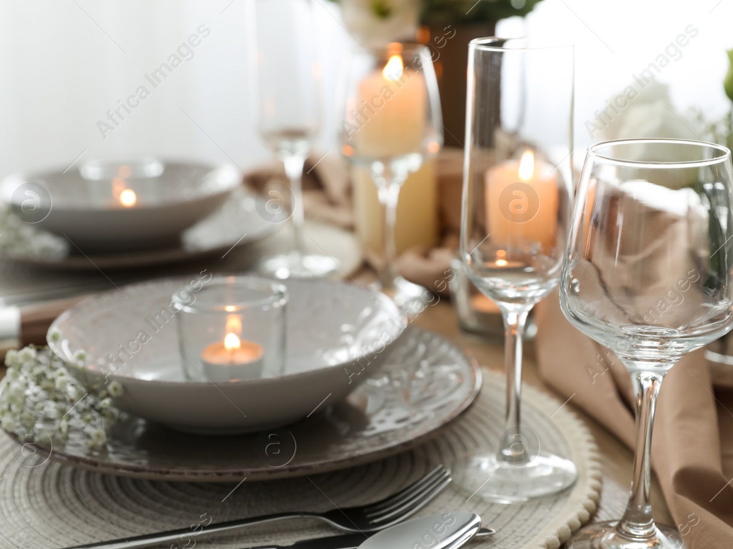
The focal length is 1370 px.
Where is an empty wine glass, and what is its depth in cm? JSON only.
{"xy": [514, 233], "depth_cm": 64.7}
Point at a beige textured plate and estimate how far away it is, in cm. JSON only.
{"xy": [309, 440], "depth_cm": 66.8}
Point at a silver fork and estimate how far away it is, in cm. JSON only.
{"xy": [336, 520], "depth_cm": 61.6}
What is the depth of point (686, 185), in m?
0.538
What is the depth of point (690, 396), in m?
0.688
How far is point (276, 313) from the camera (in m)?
0.692
